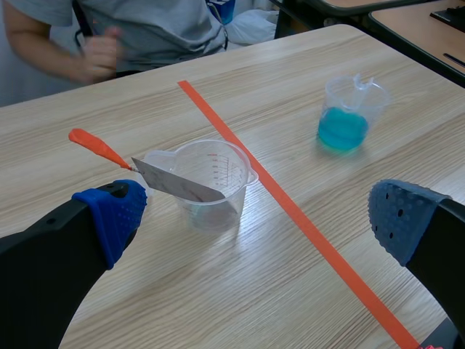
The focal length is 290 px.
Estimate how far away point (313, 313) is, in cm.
30.8
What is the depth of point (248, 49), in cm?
65.2
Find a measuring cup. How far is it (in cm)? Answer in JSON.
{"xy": [352, 109], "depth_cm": 40.1}
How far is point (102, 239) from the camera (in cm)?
8.9
